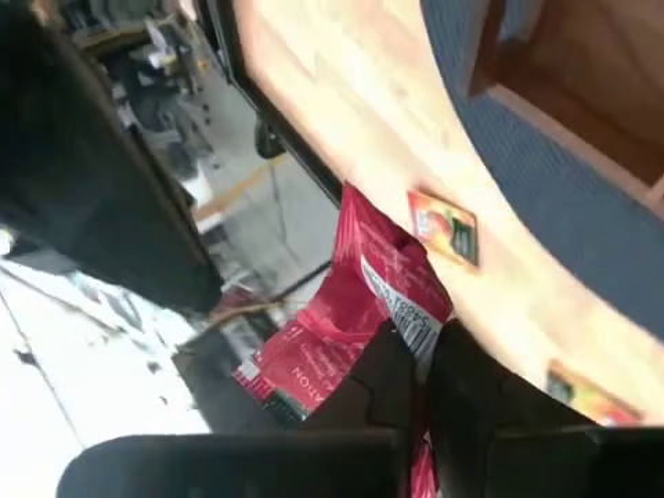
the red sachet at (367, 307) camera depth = 0.124 meters
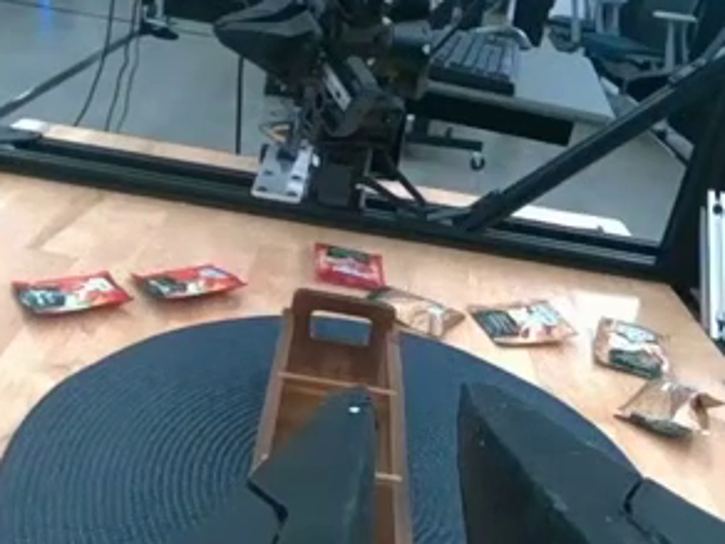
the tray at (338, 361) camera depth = 0.533 meters
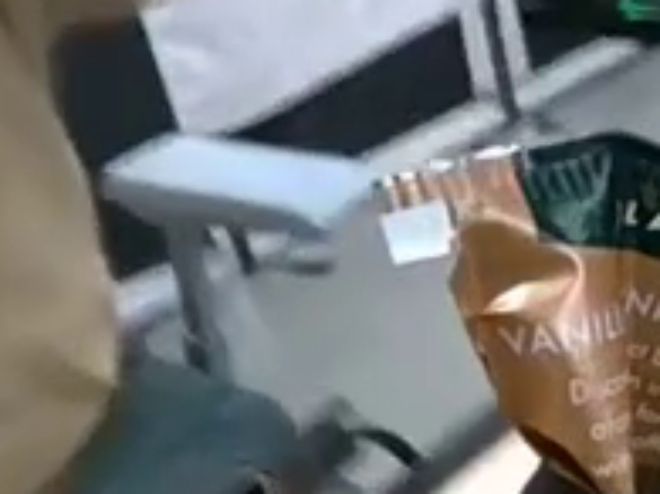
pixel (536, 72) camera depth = 2.850 meters
